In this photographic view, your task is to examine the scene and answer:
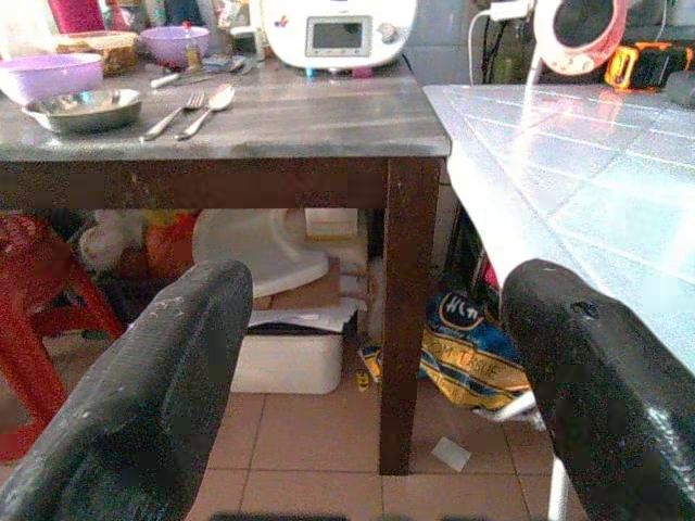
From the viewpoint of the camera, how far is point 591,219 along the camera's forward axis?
313 millimetres

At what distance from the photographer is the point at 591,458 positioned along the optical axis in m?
0.068

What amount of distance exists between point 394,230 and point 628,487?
0.497 meters

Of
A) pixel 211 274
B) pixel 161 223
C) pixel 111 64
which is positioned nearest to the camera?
pixel 211 274

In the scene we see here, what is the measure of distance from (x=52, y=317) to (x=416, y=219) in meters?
0.944

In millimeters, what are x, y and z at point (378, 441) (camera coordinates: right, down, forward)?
(61, 391, 934)

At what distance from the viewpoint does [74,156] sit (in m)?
0.490

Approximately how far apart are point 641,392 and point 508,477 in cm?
97.4

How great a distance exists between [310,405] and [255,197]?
671mm

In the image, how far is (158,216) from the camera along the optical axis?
1.133m

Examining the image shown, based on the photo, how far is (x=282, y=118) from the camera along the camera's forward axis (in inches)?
21.89

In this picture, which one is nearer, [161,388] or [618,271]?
[161,388]

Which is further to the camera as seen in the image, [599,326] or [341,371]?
[341,371]

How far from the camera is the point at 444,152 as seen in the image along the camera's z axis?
0.478 meters

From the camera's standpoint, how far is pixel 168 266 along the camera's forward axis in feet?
3.729

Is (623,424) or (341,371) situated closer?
(623,424)

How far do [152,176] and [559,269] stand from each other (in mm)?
505

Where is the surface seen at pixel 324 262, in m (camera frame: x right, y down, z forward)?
(-0.059, 0.009, 1.001)

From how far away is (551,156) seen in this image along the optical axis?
428 millimetres

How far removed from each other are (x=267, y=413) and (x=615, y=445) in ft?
3.449

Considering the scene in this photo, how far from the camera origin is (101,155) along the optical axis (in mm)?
489

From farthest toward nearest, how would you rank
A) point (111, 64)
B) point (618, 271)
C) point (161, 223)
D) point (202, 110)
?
point (161, 223)
point (111, 64)
point (202, 110)
point (618, 271)

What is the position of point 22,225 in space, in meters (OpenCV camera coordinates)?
(-0.641, -0.065, 0.853)
